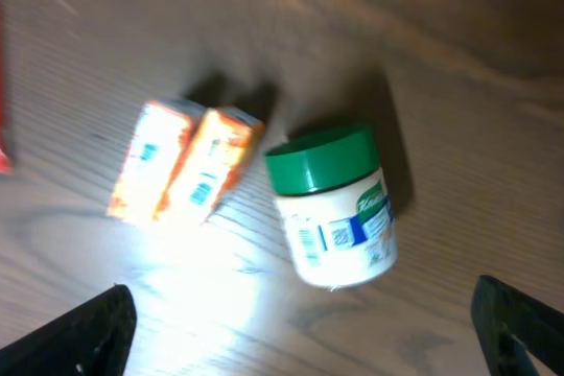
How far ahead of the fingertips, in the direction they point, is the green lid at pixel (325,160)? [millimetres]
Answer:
Estimated 92 millimetres.
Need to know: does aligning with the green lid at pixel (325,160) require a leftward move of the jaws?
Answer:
no
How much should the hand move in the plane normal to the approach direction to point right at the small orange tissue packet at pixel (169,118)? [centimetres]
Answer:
To line the gripper up with the small orange tissue packet at pixel (169,118) in its own frame, it should move 6.9 centimetres left and 2.8 centimetres up.
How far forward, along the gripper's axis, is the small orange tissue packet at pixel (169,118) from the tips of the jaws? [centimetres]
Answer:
The small orange tissue packet at pixel (169,118) is 11.1 centimetres ahead.
